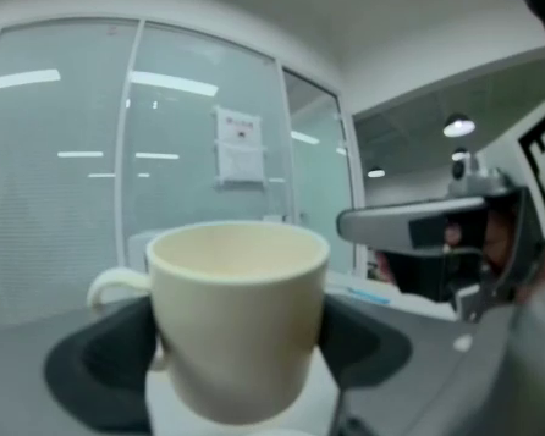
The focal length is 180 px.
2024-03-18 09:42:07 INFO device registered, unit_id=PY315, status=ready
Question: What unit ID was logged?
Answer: The logged unit ID is PY315.

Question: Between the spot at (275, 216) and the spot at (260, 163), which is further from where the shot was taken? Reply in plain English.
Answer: Of the spot at (260, 163) and the spot at (275, 216), the one with the larger depth is the spot at (260, 163).

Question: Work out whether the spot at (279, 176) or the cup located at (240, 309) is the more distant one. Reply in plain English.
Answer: Between the cup located at (240, 309) and the spot at (279, 176), the one that lies farther from the camera is the spot at (279, 176).

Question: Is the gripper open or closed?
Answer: Closed around a mug

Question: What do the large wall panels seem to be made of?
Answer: Frosted glass

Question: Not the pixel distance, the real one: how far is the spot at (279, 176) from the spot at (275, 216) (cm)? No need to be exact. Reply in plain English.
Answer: A straight line from the spot at (279, 176) to the spot at (275, 216) would be 38 centimetres long.

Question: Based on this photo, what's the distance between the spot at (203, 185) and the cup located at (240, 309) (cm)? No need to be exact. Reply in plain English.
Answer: The spot at (203, 185) and the cup located at (240, 309) sit about 95 centimetres from each other.

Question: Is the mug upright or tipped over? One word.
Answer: Upright

